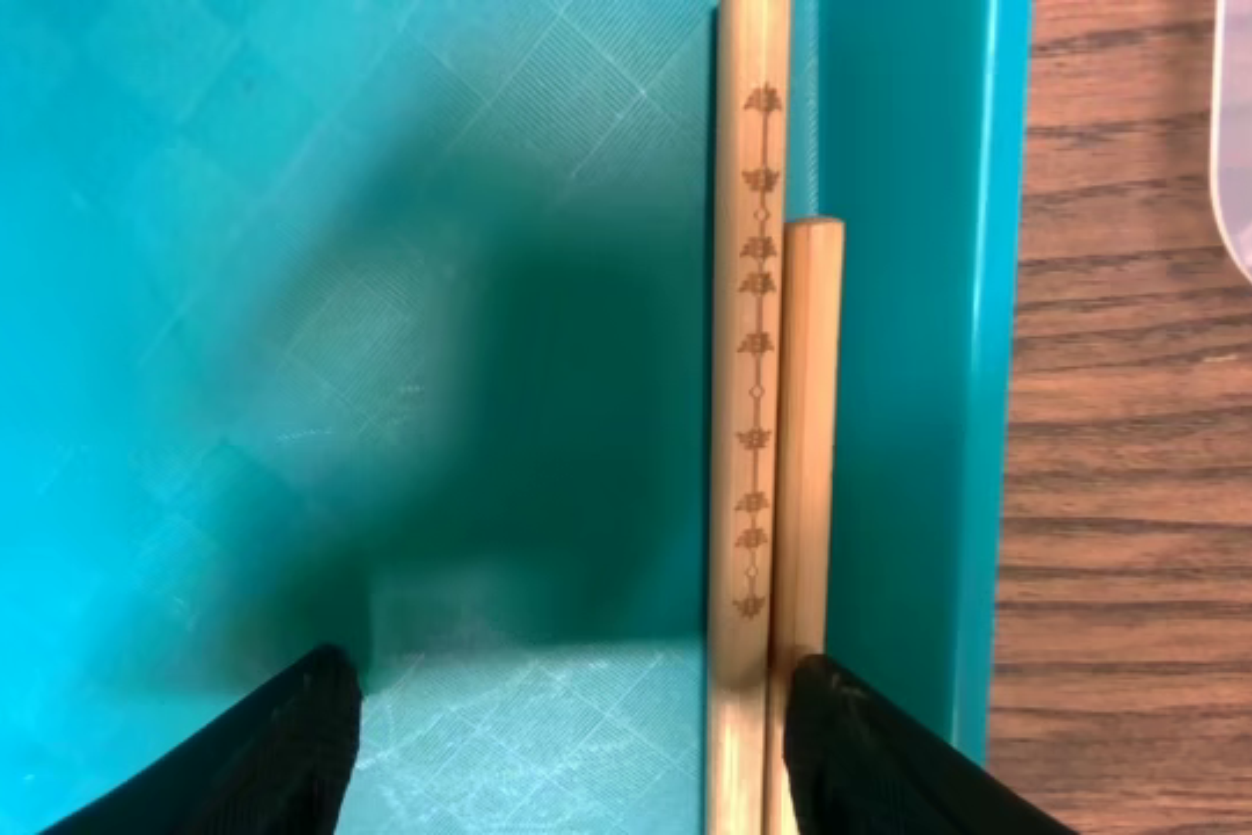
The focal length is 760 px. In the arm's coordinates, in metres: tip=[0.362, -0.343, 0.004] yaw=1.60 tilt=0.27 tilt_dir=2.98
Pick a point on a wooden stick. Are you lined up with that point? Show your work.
Wooden stick: at (766, 38)
Going straight down, the gripper lands at: (565, 654)
Error right in the image ≈ 0.021 m
Error up in the image ≈ 0.077 m
Image right, in the arm's axes = (cos(yaw), sin(yaw)) = (cos(1.60), sin(1.60)) = (-0.029, 1.000)
Image up, in the arm's axes = (-sin(yaw), cos(yaw)) = (-1.000, -0.029)
Move = error right × image right + error up × image up = 0.021 × (-0.029, 1.000) + 0.077 × (-1.000, -0.029) = (-0.078, 0.019) m
Goal = tip + move = (0.362, -0.343) + (-0.078, 0.019) = (0.284, -0.324) m
Length of the move = √((-0.078)² + 0.019²) = 0.080 m
Lined up (within 0.02 m)? 0.080 ≥ 0.02, so no
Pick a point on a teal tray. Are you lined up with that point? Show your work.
Teal tray: at (272, 270)
Going straight down, the gripper lands at: (565, 654)
Error right in the image ≈ -0.037 m
Error up in the image ≈ 0.051 m
Image right, in the arm's axes = (cos(yaw), sin(yaw)) = (cos(1.60), sin(1.60)) = (-0.029, 1.000)
Image up, in the arm's axes = (-sin(yaw), cos(yaw)) = (-1.000, -0.029)
Move = error right × image right + error up × image up = -0.037 × (-0.029, 1.000) + 0.051 × (-1.000, -0.029) = (-0.050, -0.038) m
Goal = tip + move = (0.362, -0.343) + (-0.050, -0.038) = (0.312, -0.381) m
Length of the move = √((-0.050)² + (-0.038)²) = 0.063 m
Lined up (within 0.02 m)? 0.063 ≥ 0.02, so no
